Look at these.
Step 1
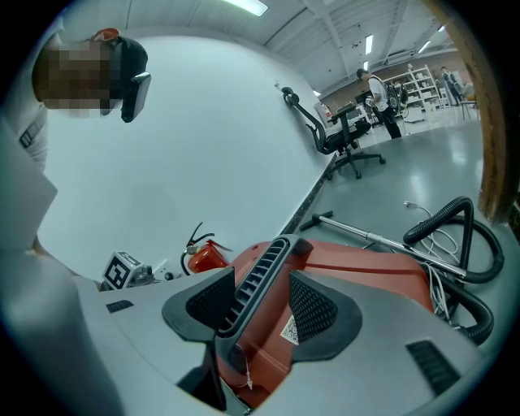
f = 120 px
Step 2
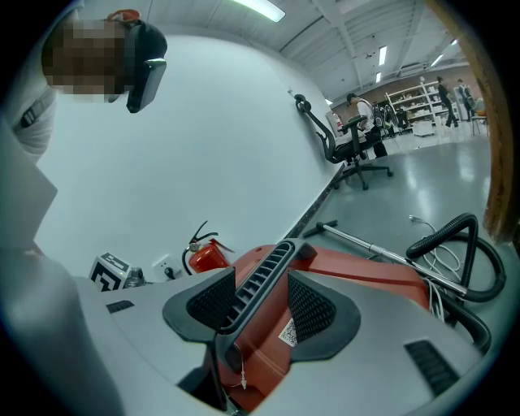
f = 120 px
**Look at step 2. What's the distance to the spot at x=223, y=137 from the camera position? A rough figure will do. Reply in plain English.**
Looking through the camera, the spot at x=223, y=137 is about 613 millimeters away.

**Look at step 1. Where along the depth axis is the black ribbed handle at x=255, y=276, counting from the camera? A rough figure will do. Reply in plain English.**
The black ribbed handle at x=255, y=276 appears at a camera distance of 96 millimeters.

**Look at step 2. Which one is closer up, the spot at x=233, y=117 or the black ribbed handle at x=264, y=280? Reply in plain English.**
In the depth comparison of the spot at x=233, y=117 and the black ribbed handle at x=264, y=280, the closer one is the black ribbed handle at x=264, y=280.

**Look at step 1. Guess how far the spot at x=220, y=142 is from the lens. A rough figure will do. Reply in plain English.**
The spot at x=220, y=142 sits 616 millimeters from the camera.

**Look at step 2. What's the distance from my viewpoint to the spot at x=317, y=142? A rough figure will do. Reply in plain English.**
The z-distance from the camera to the spot at x=317, y=142 is 1308 millimeters.

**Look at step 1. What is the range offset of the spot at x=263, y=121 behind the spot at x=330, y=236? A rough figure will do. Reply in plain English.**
The front-to-back separation from the spot at x=330, y=236 back to the spot at x=263, y=121 is 208 millimeters.

